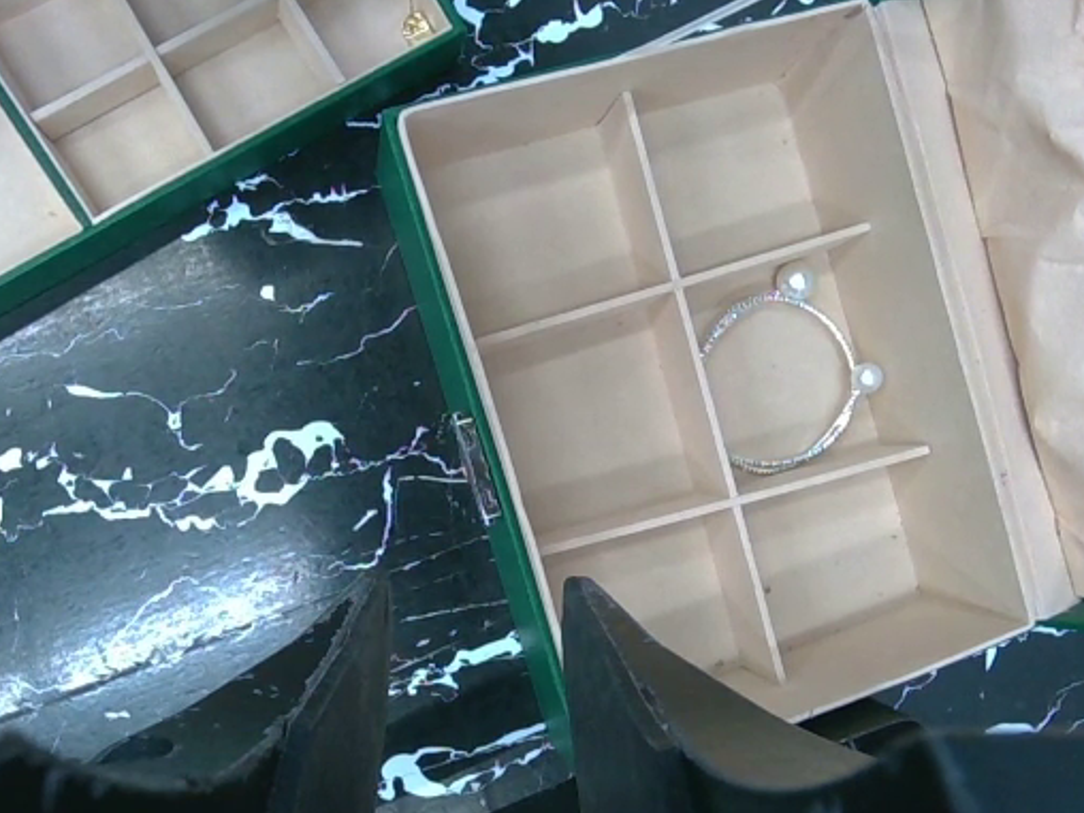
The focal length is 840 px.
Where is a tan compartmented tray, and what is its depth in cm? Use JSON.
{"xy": [611, 199], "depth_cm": 32.0}
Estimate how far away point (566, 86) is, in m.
0.27
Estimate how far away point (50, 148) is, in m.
0.28
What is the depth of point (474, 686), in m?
0.32
